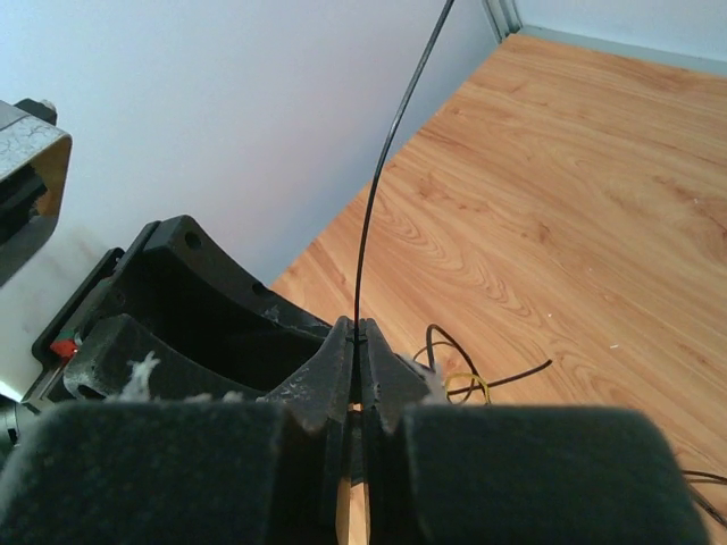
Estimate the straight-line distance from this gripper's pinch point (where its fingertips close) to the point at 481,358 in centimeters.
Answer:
34.5

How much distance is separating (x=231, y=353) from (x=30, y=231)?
76mm

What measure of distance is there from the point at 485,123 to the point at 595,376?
375mm

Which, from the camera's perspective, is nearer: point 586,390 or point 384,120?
point 586,390

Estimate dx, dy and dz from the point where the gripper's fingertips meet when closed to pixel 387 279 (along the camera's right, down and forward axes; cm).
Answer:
(4.3, -0.6, 43.1)

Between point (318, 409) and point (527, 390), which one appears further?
point (527, 390)

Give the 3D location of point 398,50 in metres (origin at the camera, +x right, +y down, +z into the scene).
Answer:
(0.055, -0.317, 0.635)

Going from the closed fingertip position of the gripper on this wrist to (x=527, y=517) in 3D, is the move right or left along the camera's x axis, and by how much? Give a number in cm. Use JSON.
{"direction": "right", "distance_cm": 1.7}

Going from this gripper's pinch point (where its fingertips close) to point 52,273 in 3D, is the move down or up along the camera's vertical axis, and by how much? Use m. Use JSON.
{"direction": "up", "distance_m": 0.018}

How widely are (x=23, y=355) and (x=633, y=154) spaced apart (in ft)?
1.78

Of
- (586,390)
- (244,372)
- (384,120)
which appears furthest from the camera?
(384,120)

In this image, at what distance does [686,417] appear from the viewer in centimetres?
34.3

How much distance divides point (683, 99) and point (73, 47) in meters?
0.64

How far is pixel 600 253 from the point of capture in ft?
1.45

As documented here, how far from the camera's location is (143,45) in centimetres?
48.0

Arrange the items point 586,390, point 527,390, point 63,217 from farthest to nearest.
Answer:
point 63,217 > point 527,390 > point 586,390

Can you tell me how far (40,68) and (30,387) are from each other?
0.47 meters

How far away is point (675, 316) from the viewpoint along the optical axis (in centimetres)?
38.0

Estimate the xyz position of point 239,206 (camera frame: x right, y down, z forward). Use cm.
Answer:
(-17.6, -9.2, 64.0)

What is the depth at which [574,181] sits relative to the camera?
1.628ft

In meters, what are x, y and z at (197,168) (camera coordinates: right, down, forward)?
(-0.216, -0.134, 0.582)

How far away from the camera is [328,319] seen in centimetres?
60.6

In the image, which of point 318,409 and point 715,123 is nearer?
point 318,409

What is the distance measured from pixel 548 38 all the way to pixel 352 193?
0.37 m

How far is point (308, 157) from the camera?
2.144ft

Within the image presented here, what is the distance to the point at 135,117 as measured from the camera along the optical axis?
0.51 meters

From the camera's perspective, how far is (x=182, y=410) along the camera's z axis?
3.4cm
